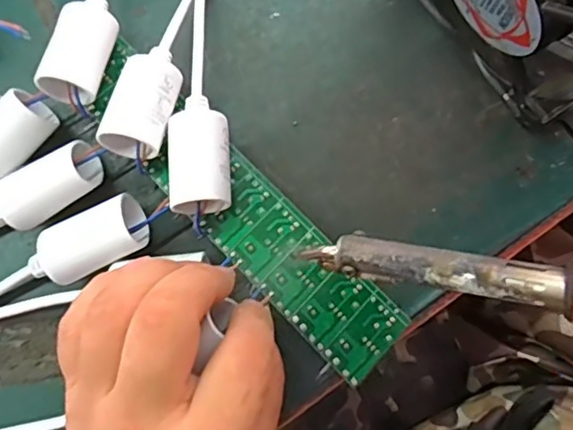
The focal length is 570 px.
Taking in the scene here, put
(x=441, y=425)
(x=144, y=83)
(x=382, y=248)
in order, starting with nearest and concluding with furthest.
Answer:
(x=382, y=248) < (x=144, y=83) < (x=441, y=425)

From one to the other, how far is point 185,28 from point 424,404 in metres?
0.283

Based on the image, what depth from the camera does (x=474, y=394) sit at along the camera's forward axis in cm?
38.8

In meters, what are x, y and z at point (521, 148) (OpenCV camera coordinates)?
(0.122, -0.035, 0.287)

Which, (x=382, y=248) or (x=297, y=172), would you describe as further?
(x=297, y=172)

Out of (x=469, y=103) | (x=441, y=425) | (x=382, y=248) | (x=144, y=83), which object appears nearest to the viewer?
(x=382, y=248)

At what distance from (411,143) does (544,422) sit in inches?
7.60

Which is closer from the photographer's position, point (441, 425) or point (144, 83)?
point (144, 83)

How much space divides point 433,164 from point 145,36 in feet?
0.562

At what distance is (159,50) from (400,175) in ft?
0.447

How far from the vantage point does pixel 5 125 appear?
0.898 ft

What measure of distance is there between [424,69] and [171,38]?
13.3cm

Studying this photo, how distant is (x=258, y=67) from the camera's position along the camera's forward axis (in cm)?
30.1

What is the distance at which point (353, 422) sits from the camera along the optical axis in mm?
390

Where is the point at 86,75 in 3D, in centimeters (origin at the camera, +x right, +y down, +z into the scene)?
(-9.4, -6.7, 26.7)

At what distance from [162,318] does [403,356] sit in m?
0.230

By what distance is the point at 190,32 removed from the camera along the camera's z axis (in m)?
0.279

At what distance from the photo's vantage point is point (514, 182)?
28.5 cm

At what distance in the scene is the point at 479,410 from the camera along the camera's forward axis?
0.368 meters

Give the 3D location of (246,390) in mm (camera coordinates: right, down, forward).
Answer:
(-13, 60, 217)

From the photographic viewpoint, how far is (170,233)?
302mm

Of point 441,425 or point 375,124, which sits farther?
point 441,425

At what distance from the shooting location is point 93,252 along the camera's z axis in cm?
26.9
